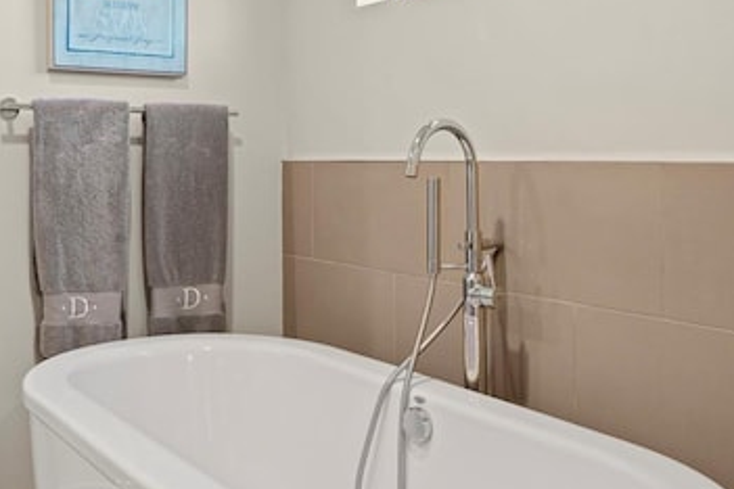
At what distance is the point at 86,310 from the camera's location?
2362 millimetres

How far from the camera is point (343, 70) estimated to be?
2.52 metres

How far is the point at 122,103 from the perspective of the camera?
236 centimetres

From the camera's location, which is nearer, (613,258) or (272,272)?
(613,258)

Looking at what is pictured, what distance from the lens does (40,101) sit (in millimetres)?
2254

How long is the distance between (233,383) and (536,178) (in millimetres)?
956

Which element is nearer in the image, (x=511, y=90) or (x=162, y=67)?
(x=511, y=90)

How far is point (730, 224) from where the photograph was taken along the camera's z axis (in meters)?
1.58

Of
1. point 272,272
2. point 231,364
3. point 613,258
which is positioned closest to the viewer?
point 613,258

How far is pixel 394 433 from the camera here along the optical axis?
1.89m

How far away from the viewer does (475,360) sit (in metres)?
1.88

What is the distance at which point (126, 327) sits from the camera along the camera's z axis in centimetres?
248

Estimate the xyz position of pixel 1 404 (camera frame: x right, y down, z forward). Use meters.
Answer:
(-1.00, 0.44, 2.31)

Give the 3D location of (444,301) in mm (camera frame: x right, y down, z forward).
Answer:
(189, 141, 2188)

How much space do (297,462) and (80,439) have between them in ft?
2.30

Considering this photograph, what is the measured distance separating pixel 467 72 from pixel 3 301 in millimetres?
1383

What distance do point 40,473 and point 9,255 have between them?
2.34ft

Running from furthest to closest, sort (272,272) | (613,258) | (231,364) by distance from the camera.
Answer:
1. (272,272)
2. (231,364)
3. (613,258)

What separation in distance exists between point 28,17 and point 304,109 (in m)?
0.87

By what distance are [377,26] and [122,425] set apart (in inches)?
52.3

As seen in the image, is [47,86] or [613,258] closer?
[613,258]

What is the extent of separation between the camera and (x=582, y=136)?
71.9 inches

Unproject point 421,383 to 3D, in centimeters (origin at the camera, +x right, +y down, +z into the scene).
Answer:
(11, 29, 187)
